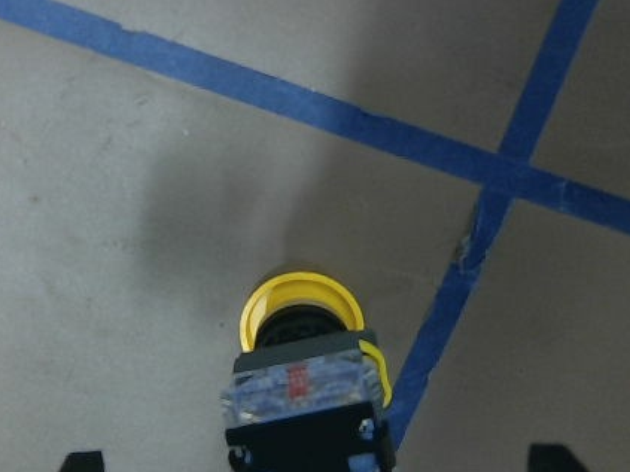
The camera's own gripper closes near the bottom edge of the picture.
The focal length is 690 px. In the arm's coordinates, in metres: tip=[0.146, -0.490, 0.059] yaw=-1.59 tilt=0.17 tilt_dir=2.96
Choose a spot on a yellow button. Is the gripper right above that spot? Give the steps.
Yellow button: pixel (306, 414)
Where the gripper would land: (310, 462)
Error right in the image ≈ -0.001 m
Error up in the image ≈ 0.019 m
Image right, in the arm's axes = (cos(yaw), sin(yaw)) = (cos(-1.59), sin(-1.59)) = (-0.019, -1.000)
Image up, in the arm's axes = (-sin(yaw), cos(yaw)) = (1.000, -0.019)
Move = error right × image right + error up × image up = -0.001 × (-0.019, -1.000) + 0.019 × (1.000, -0.019) = (0.019, 0.001) m
Goal = tip + move = (0.146, -0.490) + (0.019, 0.001) = (0.165, -0.489) m
Length of the move = √(0.019² + 0.001²) = 0.019 m
Lined up (within 0.02 m)? 0.019 < 0.02, so yes
